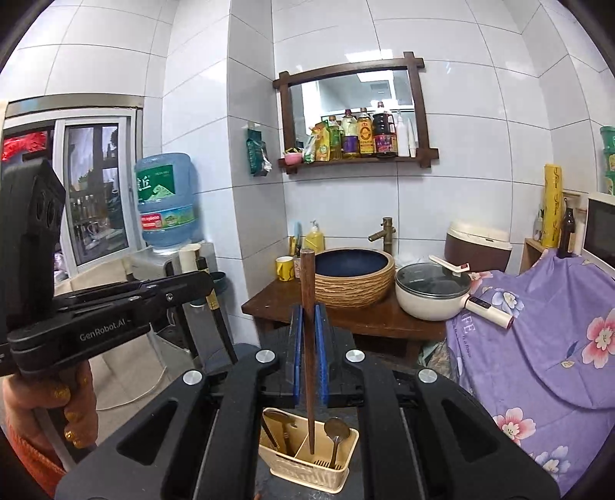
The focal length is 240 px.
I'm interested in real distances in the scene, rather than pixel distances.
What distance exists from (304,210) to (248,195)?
350mm

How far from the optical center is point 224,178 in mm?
892

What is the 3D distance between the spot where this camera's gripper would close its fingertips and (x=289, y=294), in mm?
922

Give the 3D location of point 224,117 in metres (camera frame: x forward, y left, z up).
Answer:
(0.815, 0.335, 0.529)

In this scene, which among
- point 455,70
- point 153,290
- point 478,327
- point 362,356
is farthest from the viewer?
point 455,70

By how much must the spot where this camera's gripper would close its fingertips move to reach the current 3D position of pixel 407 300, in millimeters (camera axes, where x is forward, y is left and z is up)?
(587, -329, -134)

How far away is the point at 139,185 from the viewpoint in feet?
2.498

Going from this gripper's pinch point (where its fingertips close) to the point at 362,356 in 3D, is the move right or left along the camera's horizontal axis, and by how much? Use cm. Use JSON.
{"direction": "right", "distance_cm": 1.9}

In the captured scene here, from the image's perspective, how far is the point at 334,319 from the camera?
0.806m

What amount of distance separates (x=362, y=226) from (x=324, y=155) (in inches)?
15.31

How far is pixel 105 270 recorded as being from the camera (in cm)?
78.3

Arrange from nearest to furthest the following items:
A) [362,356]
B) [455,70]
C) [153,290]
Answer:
1. [362,356]
2. [153,290]
3. [455,70]

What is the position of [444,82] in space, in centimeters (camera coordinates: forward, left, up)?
(76.6, -64.9, 77.8)

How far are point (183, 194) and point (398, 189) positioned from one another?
3.104 ft

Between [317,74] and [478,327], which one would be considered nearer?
[478,327]

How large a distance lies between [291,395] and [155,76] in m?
1.521

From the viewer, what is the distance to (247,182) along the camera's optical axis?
0.976m

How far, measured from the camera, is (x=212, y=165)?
89.7 centimetres

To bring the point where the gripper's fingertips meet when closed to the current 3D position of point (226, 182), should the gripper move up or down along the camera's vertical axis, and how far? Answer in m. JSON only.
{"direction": "up", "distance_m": 0.300}

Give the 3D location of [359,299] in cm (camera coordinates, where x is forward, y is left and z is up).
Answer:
(80.1, -18.5, -17.9)

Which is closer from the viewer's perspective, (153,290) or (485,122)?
(153,290)

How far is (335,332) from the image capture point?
9.7 cm

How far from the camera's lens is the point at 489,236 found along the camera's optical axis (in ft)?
2.371

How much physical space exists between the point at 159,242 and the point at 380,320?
91.3cm

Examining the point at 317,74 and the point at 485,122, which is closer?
the point at 485,122

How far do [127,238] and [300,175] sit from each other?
0.955 meters

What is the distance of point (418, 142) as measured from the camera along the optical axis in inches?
35.45
